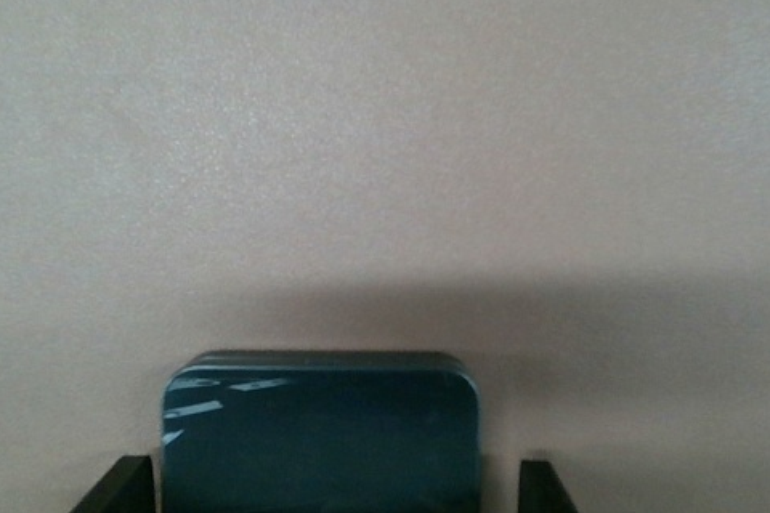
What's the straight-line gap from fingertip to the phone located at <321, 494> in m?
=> 0.025 m.
